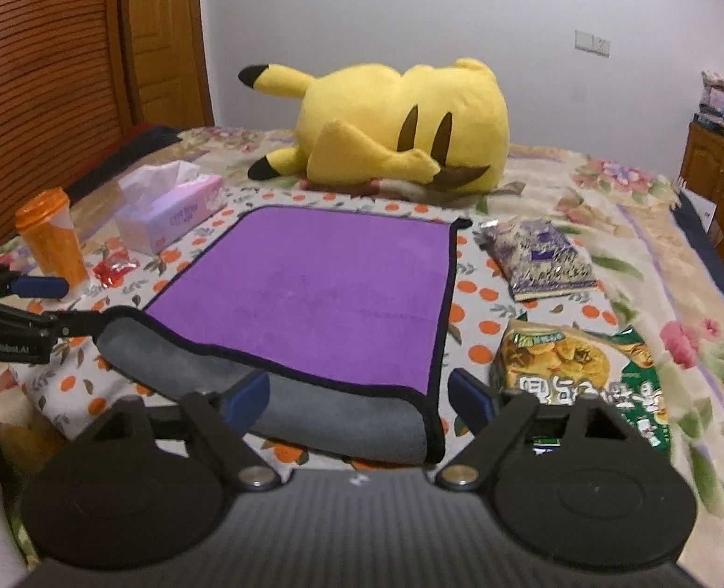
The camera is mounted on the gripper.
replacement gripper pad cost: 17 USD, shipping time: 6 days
[request] What's the z-distance of the green chips bag seen at (582, 375) from the camera? Roughly is fine. Reply in plain English.
[reply] Looks like 201 mm.
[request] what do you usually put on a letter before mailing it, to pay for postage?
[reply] A stamp
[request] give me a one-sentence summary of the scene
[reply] A partly folded cloth with a dark border lies on a bed in front of a robot, with a large plush toy, a tissue box, a lidded cup and snack packets around it.
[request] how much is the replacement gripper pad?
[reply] 17 USD
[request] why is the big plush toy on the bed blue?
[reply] The big plush toy is actually yellow, not blue.
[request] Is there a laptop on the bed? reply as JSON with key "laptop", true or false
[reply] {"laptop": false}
